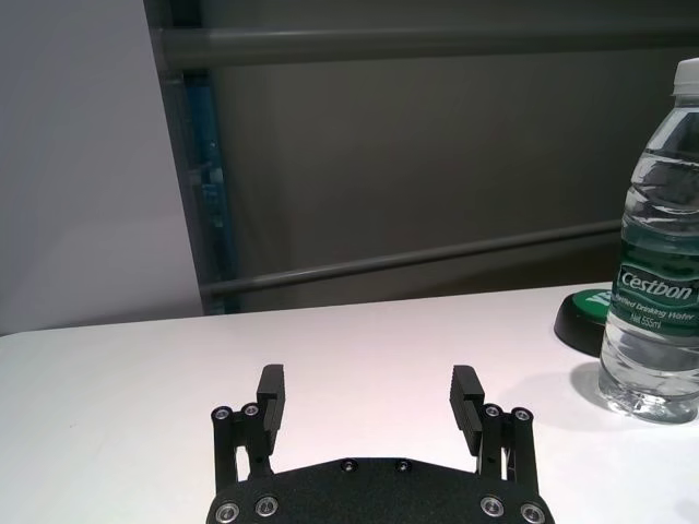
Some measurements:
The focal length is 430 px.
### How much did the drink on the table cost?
The photo doesn't show a price, so I can't tell.

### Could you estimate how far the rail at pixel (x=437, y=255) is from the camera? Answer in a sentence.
The z-distance from the camera to the rail at pixel (x=437, y=255) is 0.824 m.

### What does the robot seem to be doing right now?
Its open gripper is over the table holding nothing, perhaps about to pick something up, but the exact task isn't clear.

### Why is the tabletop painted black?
It isn't black; it's white.

